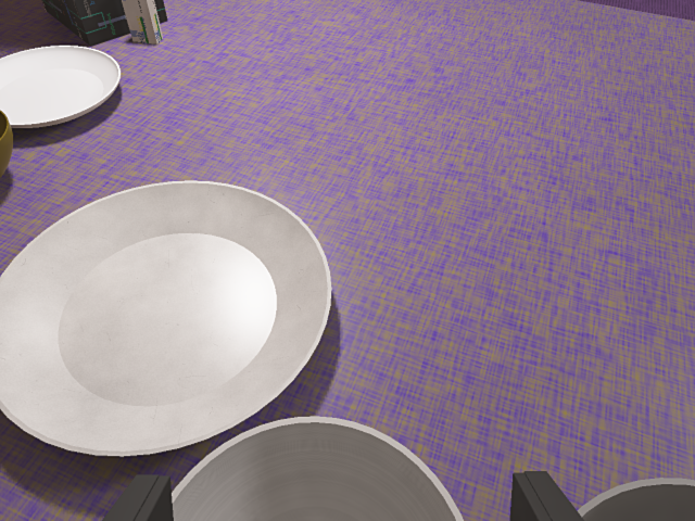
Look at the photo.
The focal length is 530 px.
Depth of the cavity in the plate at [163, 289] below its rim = 0.020 metres
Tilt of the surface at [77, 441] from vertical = 55 deg
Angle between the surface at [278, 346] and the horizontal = 28 deg
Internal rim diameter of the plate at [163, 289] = 0.204 metres
